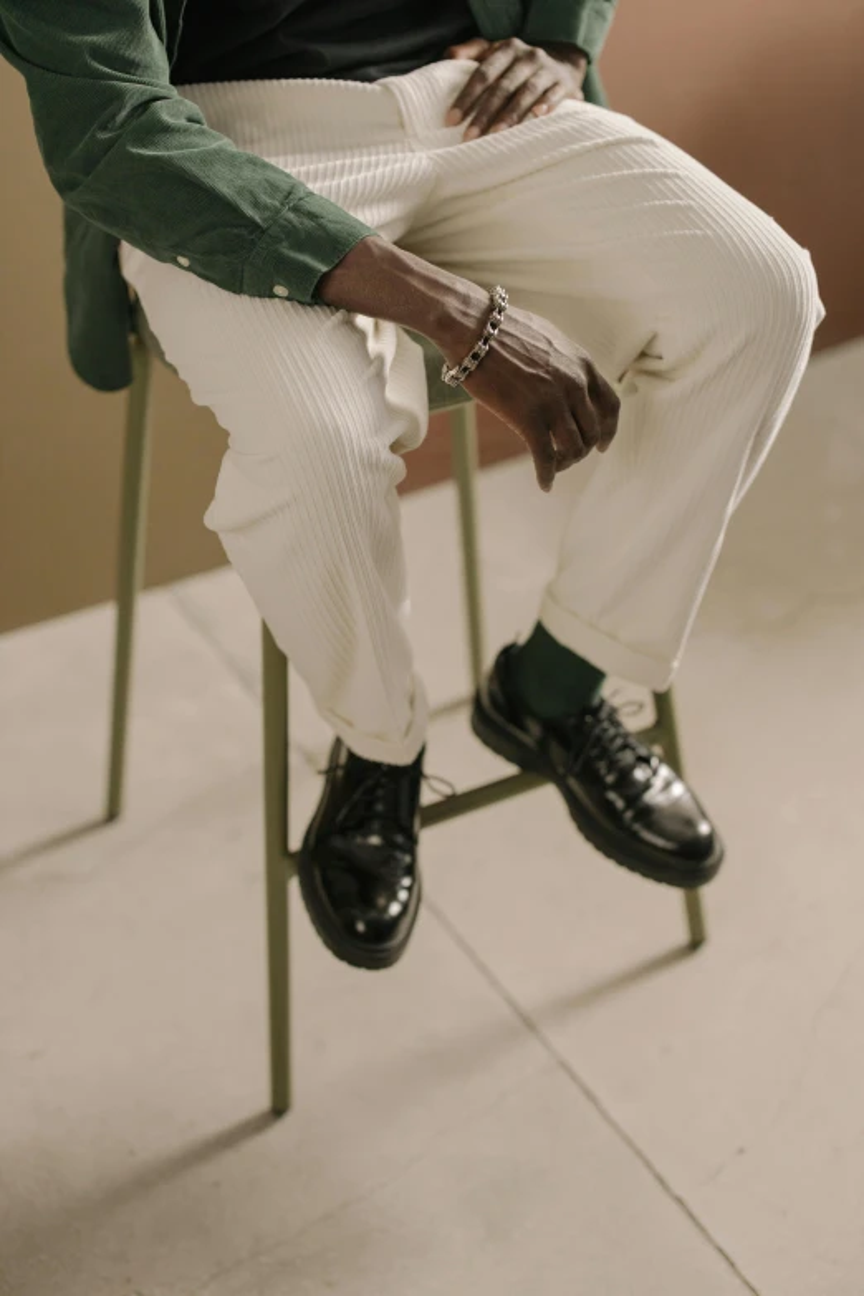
Input: How far from the camera would you say the green metal tube at pixel (129, 561) is, in m? Number only.
Output: 2.45
Input: is the shirt cuff at pixel (302, 249) thinner than 0.05 m across
(yes/no)
Output: no
Input: Any idea how wide the green metal tube at pixel (129, 561) is, in m? Number only.
Output: 0.03
Input: Jaw opening for the green sock at pixel (553, 677), in m? Number only.
Output: 0.09
Input: Please work out how wide the black leather shoe at pixel (604, 783) is. Measure in m. Number only.
Output: 0.10
Input: Where along the depth axis is the green sock at pixel (553, 677), counting from the camera, in m? Number only.
Output: 2.16
